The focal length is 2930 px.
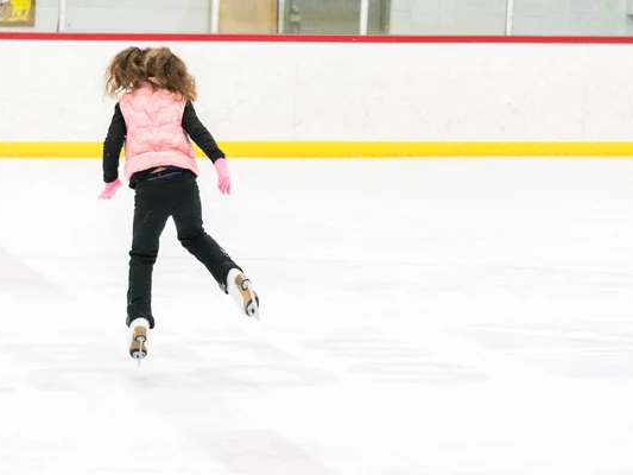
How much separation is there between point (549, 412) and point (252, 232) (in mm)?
6557

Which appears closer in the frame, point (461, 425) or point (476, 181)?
point (461, 425)

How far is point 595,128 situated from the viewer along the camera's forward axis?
2136 cm

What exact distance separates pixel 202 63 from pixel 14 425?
538 inches

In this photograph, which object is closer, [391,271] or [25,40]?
[391,271]

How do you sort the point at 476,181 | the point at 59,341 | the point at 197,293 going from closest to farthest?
the point at 59,341 < the point at 197,293 < the point at 476,181

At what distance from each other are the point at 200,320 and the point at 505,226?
5154 mm

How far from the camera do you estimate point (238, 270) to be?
8335 mm

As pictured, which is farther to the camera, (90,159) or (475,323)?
(90,159)

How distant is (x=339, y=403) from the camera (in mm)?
7338

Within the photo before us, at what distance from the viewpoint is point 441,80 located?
2096 centimetres

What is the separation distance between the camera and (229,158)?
2013cm

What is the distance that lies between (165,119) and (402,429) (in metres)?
1.54

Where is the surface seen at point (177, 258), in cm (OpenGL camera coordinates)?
(-58, -9, -1213)

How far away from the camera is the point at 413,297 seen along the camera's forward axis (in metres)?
10.6

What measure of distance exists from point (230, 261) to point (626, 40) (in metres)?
13.5

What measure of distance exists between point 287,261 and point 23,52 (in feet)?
26.2

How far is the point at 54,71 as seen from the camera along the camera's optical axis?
65.0 ft

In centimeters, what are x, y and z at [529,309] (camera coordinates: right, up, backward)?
(74, -25, -1019)

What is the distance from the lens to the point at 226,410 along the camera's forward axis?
7.14 m

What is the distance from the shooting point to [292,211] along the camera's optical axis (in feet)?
49.8

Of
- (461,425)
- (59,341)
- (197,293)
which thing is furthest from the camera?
(197,293)

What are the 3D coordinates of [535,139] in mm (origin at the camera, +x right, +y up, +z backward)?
(1589, 712, -21283)
